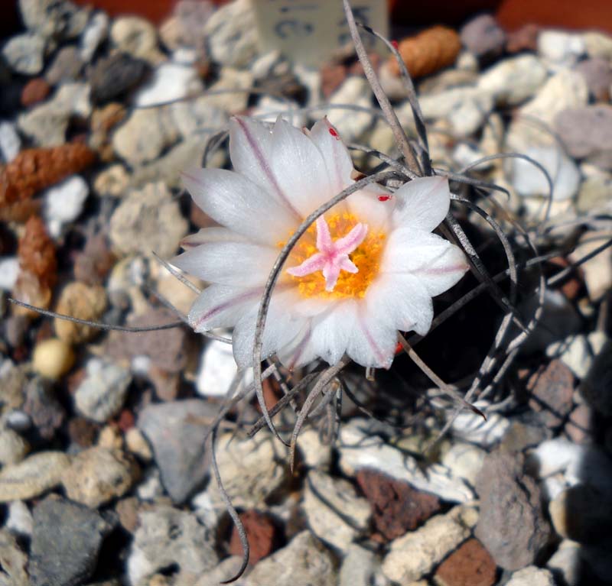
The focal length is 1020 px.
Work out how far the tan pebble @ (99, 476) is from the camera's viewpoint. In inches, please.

Approx. 4.8 inches

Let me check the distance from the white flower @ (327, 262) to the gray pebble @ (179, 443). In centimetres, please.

Approx. 3.7 centimetres

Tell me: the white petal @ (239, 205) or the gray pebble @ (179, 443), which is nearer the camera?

The white petal

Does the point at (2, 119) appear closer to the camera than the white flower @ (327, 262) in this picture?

No

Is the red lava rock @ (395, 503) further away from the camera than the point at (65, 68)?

No

